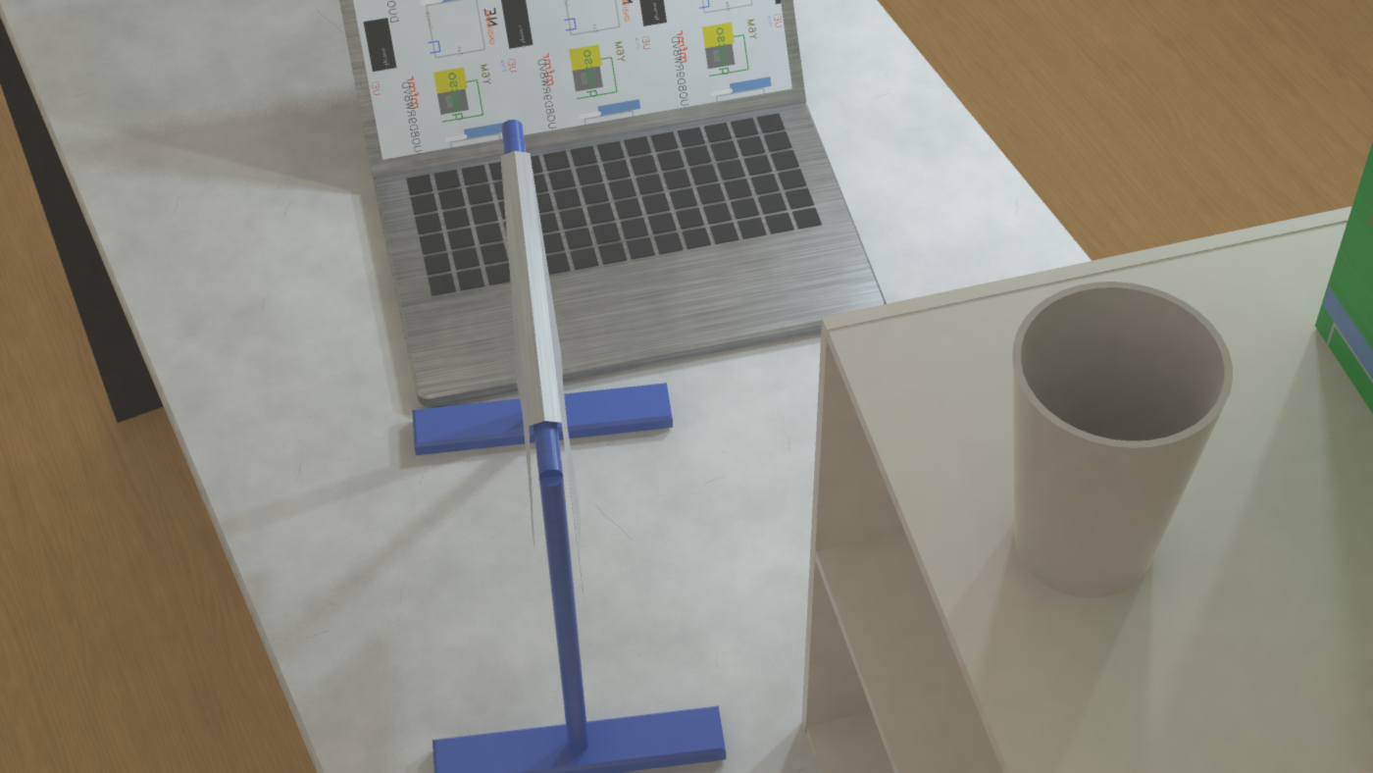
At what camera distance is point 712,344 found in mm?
1384

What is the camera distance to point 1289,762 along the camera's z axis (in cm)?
81.0

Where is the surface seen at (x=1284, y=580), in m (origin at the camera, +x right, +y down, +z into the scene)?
(0.238, 0.077, 0.863)

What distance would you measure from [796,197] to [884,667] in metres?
0.502

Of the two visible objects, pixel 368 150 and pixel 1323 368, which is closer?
pixel 1323 368

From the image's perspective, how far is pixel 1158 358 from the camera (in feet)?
2.722

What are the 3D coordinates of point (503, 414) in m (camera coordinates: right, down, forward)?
(-0.114, 0.017, 1.347)

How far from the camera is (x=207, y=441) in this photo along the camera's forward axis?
1352 mm

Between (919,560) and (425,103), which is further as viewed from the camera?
(425,103)

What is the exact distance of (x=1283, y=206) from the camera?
8.019 ft

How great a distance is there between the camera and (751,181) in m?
1.475

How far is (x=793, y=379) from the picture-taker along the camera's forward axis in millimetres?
1378

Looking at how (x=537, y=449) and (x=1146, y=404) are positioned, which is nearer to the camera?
(x=1146, y=404)

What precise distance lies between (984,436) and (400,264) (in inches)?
24.19

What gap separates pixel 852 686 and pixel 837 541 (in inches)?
5.54

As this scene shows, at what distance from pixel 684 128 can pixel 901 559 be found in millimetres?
521

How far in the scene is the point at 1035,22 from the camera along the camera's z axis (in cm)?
265.1
